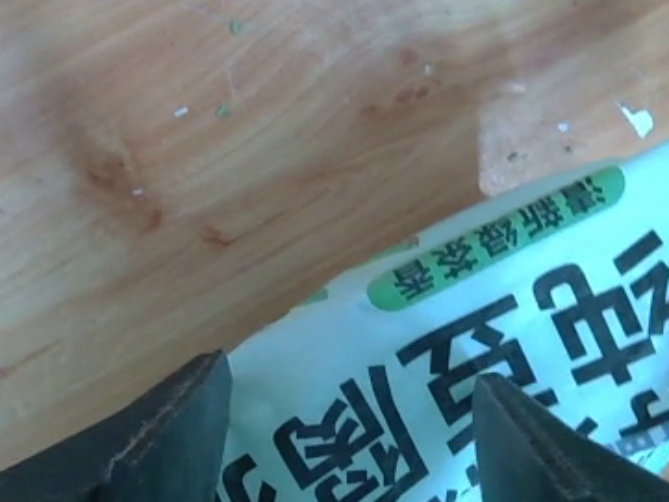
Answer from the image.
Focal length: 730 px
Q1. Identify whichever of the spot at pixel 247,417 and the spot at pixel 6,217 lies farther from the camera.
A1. the spot at pixel 6,217

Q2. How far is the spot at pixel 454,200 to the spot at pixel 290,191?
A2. about 5.4 centimetres

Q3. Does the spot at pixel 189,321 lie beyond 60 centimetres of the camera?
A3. no

